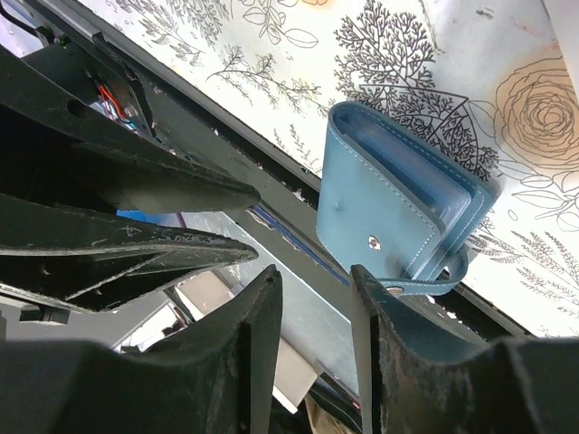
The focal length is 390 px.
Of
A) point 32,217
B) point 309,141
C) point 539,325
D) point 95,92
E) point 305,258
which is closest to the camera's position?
point 32,217

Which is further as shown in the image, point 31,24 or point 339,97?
point 31,24

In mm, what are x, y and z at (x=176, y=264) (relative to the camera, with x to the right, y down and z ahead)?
(-49, 21, 174)

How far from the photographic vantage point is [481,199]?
15.0 centimetres

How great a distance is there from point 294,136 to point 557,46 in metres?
0.146

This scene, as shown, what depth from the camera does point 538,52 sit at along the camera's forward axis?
109 millimetres

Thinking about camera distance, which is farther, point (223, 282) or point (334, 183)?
point (223, 282)

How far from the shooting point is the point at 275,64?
0.667 feet

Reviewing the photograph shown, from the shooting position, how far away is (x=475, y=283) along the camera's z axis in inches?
7.64

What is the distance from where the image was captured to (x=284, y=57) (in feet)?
0.635

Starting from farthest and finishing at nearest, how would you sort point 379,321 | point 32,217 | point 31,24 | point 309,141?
point 31,24, point 309,141, point 32,217, point 379,321

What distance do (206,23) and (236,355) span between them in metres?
0.208

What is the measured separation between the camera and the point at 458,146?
0.151 metres

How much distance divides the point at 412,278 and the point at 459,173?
5.3 cm

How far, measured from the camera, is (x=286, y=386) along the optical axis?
23.79 inches

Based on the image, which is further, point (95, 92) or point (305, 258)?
point (95, 92)

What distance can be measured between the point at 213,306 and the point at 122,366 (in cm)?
61.2

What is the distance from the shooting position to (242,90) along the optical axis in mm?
244

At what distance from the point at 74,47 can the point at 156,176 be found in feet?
1.019

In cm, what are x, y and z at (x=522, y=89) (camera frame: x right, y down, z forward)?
(7.4, -4.0, 11.9)

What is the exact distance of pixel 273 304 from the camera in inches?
4.54

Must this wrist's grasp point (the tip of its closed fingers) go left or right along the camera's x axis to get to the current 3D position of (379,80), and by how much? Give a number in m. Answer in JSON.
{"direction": "right", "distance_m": 0.027}

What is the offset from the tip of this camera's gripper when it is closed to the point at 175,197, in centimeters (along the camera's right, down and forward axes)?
(-6.2, -2.9, 3.4)

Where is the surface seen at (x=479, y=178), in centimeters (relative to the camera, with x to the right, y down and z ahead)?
(7.6, -1.5, 15.1)

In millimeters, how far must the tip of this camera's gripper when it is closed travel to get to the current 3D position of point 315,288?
216

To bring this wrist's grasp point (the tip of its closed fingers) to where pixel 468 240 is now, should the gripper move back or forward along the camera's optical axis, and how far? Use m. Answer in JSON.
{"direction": "forward", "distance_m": 0.030}

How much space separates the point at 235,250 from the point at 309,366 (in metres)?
0.484
